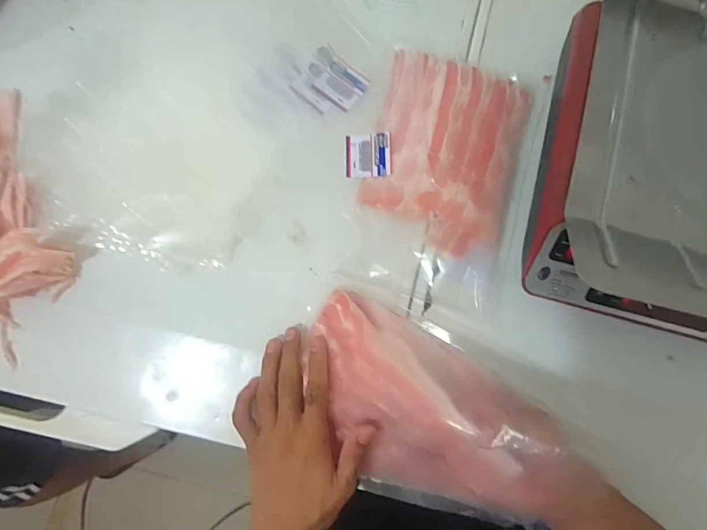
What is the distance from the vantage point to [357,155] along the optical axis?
0.451 m

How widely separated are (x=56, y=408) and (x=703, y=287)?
60.9 cm

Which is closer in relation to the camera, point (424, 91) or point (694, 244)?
point (694, 244)

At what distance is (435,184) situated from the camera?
426 mm

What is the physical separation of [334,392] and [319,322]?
6.9cm

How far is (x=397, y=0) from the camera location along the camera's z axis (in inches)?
19.78

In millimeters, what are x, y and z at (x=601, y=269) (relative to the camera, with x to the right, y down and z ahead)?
(199, 4, 317)

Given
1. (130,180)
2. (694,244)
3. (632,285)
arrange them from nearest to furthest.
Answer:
(632,285) → (694,244) → (130,180)

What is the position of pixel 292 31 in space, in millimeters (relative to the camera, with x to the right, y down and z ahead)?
(-68, -269, 478)

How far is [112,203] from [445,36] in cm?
42.6

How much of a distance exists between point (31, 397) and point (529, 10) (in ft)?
2.340

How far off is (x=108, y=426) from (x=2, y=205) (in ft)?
0.807

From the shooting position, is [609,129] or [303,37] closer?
[609,129]

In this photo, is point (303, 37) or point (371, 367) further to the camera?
point (303, 37)

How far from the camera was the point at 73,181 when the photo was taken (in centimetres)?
43.4

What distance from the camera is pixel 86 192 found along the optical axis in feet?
1.425

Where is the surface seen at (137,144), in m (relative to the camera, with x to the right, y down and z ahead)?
(-0.229, -0.129, 0.451)

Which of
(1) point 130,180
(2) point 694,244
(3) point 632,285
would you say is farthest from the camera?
(1) point 130,180

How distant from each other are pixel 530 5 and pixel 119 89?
49.7 cm

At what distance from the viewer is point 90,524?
131.4 centimetres

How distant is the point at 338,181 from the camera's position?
449mm

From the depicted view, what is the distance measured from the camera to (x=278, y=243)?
45.4 cm

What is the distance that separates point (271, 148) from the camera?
464 mm
